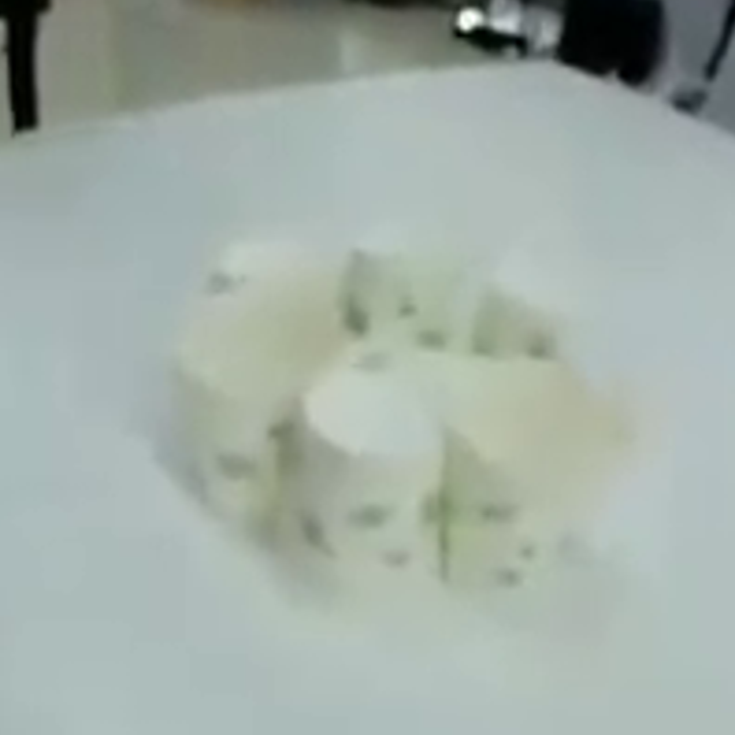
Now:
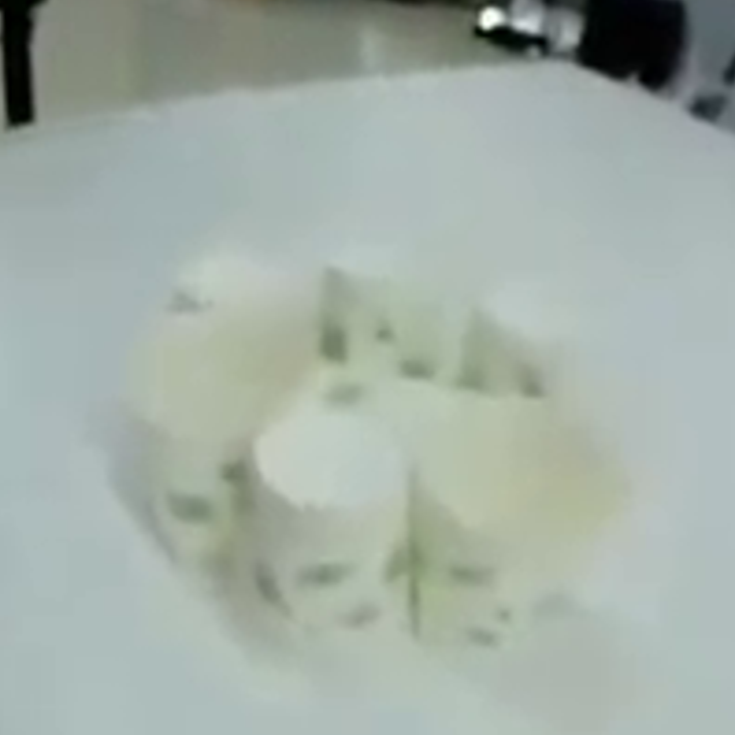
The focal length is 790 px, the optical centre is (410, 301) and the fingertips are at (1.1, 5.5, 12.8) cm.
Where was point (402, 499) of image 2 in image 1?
[437, 448]
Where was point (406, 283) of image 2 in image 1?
[423, 260]
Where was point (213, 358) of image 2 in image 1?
[251, 332]
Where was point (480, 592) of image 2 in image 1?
[506, 529]
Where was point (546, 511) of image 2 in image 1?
[559, 456]
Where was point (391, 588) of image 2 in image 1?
[424, 533]
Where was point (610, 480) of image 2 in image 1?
[617, 431]
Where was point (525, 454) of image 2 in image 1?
[537, 412]
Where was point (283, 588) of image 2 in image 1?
[329, 531]
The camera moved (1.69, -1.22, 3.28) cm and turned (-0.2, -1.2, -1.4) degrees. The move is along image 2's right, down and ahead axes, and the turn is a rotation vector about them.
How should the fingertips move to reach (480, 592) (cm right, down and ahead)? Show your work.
Match in image 1: (506, 529)
Lens distortion: too large to triangulate
Depth by eye ≈ 25.8 cm
Right of the camera ≈ 2.4 cm
Down from the camera ≈ 10.0 cm
From the fingertips = (right, down, depth) − fingertips = (2.4, 10.0, 25.8) − (1.1, 5.5, 12.8) = (1.3, 4.5, 13.0) cm
Is that point where the fingertips would close? no
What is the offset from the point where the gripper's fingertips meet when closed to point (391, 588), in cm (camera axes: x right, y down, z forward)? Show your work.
Match in image 1: (424, 533)
Lens distortion: too large to triangulate
Depth by eye ≈ 26.8 cm
Right of the camera ≈ -0.7 cm
Down from the camera ≈ 10.2 cm
From the fingertips = (right, down, depth) − fingertips = (-0.7, 10.2, 26.8) − (1.1, 5.5, 12.8) = (-1.8, 4.7, 14.0) cm
Is that point where the fingertips would close? no
